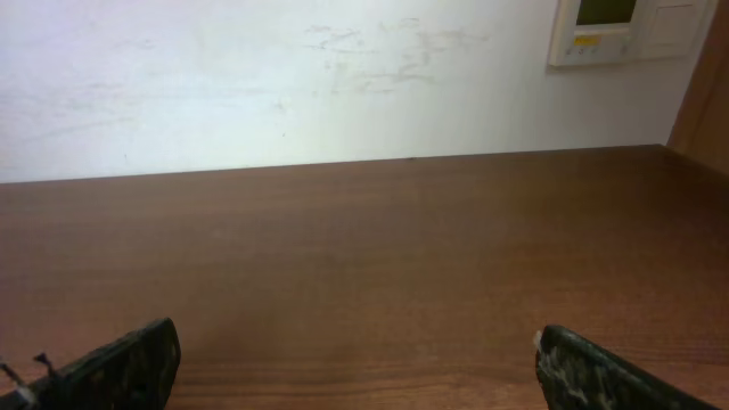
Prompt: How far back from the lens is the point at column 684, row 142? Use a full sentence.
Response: Measured from the camera, the point at column 684, row 142 is 0.610 metres away.

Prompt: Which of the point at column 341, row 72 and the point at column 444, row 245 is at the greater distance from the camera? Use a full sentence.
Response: Between the point at column 341, row 72 and the point at column 444, row 245, the object deeper in the scene is the point at column 341, row 72.

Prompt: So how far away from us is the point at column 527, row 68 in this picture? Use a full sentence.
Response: The range from the camera to the point at column 527, row 68 is 0.568 metres.

